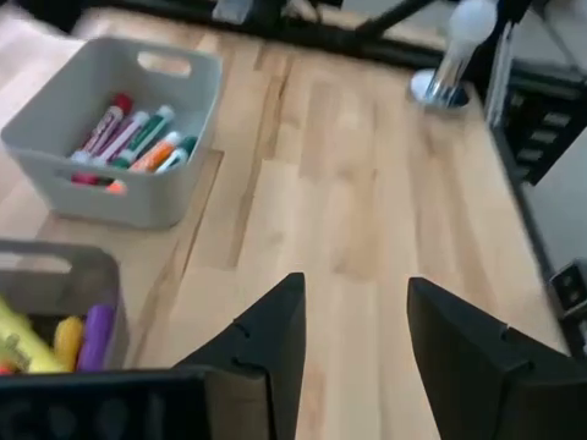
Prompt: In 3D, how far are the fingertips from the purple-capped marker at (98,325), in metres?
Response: 0.296m

